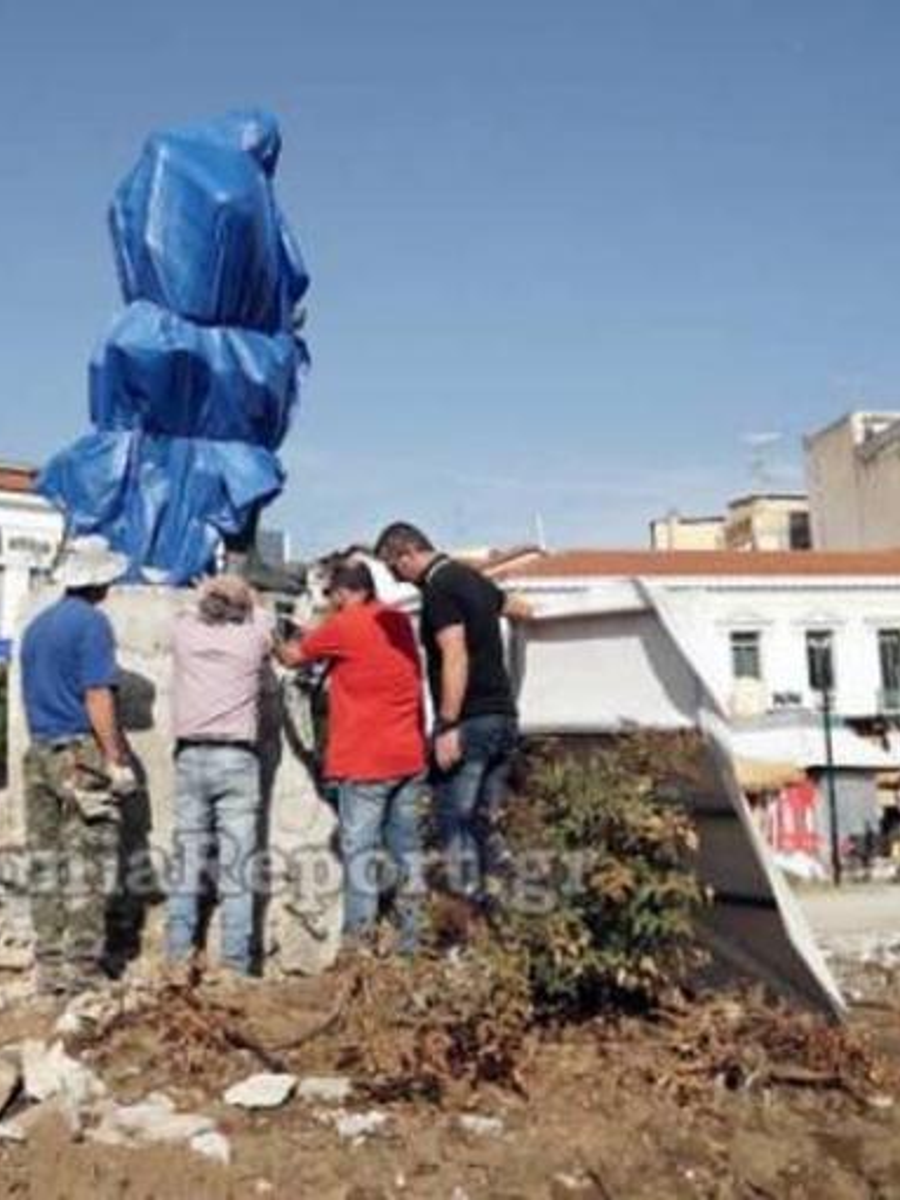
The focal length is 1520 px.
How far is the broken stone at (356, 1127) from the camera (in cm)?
425.8
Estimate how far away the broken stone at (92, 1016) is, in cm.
530.7
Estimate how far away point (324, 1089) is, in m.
4.518
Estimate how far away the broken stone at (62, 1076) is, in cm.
453.9
